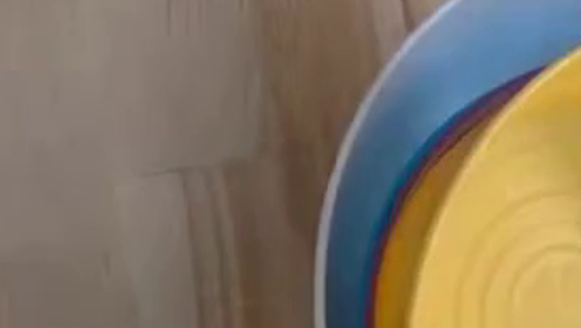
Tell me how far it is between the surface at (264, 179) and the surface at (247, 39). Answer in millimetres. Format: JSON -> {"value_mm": 41}
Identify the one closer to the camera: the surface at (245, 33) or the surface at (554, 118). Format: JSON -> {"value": "surface at (554, 118)"}
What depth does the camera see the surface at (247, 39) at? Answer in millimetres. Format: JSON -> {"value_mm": 205}
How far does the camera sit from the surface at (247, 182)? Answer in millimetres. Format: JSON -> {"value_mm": 196}
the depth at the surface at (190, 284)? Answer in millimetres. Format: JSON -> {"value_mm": 189}
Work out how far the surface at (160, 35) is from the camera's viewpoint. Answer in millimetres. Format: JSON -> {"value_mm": 202}
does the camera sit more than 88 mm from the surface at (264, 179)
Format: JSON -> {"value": true}
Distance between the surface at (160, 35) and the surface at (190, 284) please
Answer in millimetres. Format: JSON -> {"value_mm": 70}
